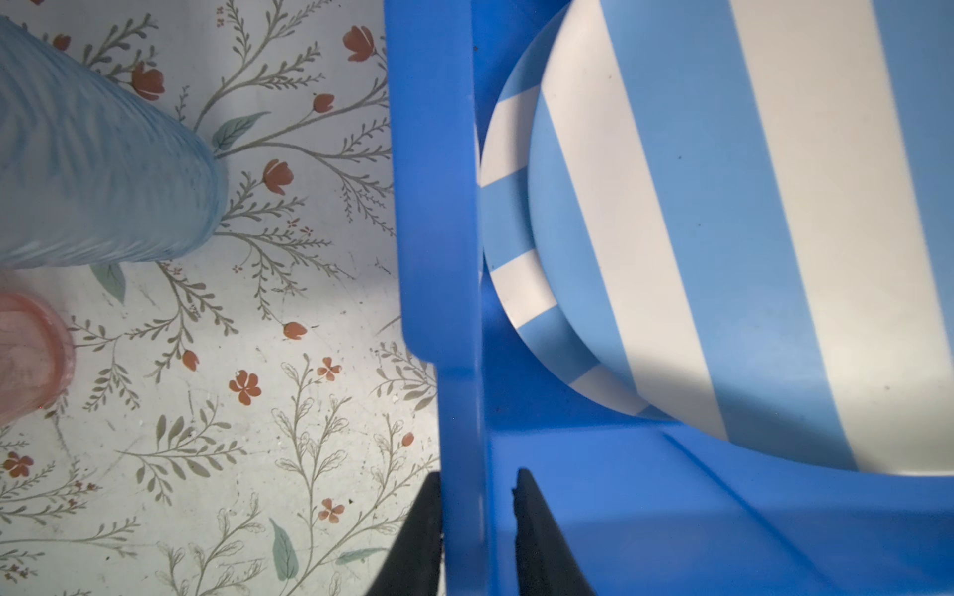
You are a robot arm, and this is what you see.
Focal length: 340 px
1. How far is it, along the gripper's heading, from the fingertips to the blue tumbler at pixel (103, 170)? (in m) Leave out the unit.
0.058
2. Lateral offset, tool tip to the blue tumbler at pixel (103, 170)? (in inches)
left 4.9
